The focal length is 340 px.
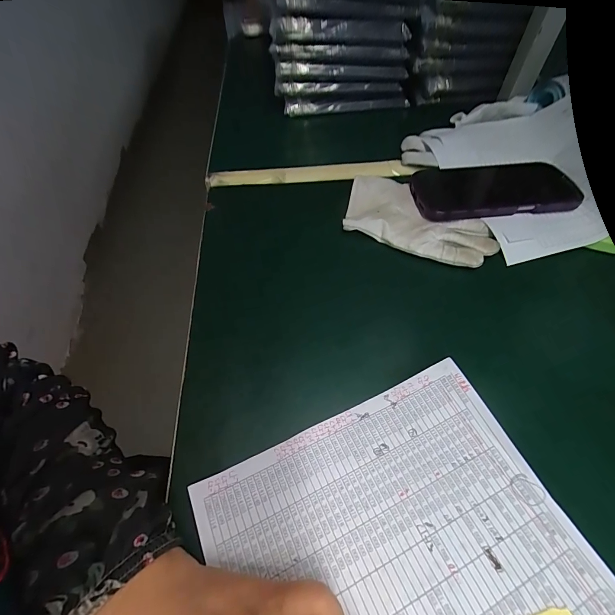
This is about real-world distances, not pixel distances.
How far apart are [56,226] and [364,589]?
1.432 metres

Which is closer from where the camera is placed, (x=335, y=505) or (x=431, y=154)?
(x=335, y=505)

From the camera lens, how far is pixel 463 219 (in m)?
0.352

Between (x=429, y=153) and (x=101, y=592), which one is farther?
(x=429, y=153)

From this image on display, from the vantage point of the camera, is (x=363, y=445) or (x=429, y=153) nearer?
(x=363, y=445)

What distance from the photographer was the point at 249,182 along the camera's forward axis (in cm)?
40.6

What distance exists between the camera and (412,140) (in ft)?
1.457

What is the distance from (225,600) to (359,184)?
0.377 metres

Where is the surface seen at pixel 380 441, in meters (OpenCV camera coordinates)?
(0.051, 0.093, 0.234)

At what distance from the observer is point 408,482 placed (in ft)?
0.718

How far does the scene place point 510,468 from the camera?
0.222m

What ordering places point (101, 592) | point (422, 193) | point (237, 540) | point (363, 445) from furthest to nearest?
1. point (422, 193)
2. point (363, 445)
3. point (237, 540)
4. point (101, 592)

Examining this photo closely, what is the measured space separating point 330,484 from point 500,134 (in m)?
0.483

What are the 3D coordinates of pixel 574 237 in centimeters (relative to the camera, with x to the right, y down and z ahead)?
(26.8, -7.0, 33.6)

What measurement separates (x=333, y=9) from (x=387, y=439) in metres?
0.564

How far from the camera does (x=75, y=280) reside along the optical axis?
4.310 feet

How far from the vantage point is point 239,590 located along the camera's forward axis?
16.9 cm

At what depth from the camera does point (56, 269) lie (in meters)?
1.282

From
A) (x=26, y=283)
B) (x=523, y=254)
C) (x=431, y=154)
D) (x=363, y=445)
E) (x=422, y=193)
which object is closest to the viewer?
(x=363, y=445)

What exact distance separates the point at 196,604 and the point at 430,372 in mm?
199

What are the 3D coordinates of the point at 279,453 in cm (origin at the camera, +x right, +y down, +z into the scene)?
(-1.9, 10.0, 22.9)

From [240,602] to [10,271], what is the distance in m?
1.565

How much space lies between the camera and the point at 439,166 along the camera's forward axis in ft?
1.316
